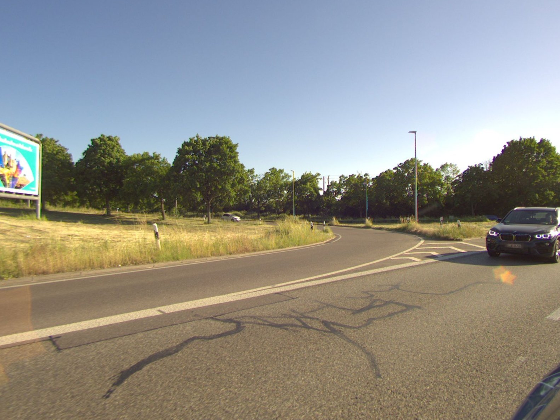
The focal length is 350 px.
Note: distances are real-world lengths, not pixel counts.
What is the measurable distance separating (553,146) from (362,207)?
39172mm

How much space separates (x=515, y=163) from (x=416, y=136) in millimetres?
54552

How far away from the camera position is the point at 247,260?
10.8 m

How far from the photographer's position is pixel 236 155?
54866mm

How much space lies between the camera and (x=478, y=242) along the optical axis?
15.6 m

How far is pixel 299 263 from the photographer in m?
9.78

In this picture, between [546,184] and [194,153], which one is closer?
[194,153]

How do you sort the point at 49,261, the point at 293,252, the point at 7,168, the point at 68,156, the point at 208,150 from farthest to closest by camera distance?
the point at 68,156 → the point at 208,150 → the point at 7,168 → the point at 293,252 → the point at 49,261

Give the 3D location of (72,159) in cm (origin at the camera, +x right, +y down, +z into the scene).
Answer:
(-3941, -914, 6511)

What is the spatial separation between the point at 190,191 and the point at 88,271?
4524 cm

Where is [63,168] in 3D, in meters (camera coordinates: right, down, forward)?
(-38.34, -7.13, 60.89)

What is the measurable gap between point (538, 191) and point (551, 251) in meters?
73.7

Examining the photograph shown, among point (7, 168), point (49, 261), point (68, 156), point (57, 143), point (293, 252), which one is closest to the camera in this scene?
point (49, 261)

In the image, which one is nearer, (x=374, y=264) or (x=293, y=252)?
(x=374, y=264)

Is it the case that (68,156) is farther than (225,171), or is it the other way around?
(68,156)

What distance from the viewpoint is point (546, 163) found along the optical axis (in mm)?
73422

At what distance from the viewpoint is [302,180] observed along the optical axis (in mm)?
78119

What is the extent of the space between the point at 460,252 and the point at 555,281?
4.39 metres

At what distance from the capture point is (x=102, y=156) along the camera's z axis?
59.2 metres

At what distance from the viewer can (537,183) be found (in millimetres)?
72296

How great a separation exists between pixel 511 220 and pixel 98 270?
41.0ft

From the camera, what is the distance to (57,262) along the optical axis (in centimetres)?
820

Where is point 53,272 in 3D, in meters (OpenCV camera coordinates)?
(-5.22, 1.39, 7.93)
